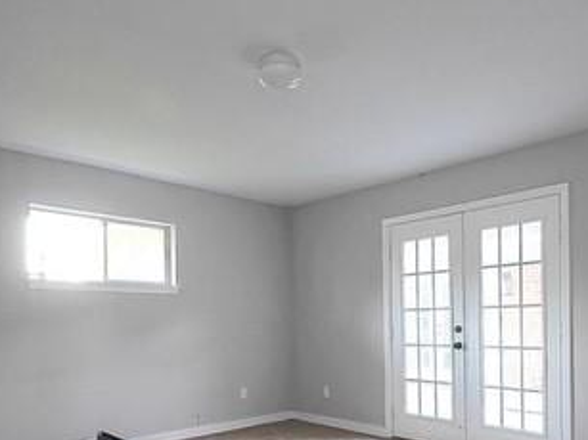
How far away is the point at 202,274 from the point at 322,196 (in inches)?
61.5

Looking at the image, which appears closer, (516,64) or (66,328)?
(516,64)

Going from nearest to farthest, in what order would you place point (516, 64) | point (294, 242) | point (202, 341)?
point (516, 64)
point (202, 341)
point (294, 242)

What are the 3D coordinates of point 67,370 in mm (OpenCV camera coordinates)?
(-1902, 1290, 4371)

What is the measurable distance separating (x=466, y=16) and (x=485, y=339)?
274 cm

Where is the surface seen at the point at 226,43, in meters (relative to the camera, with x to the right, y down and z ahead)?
(-0.32, -0.86, 2.70)

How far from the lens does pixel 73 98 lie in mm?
3365

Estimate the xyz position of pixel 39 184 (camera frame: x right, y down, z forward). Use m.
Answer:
(-2.09, -0.27, 4.48)

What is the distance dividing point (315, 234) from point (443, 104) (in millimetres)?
2802

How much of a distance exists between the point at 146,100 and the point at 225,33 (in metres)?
0.97

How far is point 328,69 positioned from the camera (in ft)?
9.67

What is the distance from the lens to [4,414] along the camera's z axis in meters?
4.00

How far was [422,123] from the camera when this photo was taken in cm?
370

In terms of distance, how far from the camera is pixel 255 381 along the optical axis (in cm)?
562

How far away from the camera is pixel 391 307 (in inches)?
197

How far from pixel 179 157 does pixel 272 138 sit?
94 centimetres

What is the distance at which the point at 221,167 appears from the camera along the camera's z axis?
4.73m

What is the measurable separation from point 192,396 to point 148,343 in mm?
732

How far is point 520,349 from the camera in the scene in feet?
13.0

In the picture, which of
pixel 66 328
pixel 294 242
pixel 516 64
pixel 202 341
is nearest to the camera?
pixel 516 64

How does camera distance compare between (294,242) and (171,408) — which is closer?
(171,408)

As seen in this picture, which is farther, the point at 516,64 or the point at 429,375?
the point at 429,375

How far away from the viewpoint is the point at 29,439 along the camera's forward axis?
407 cm
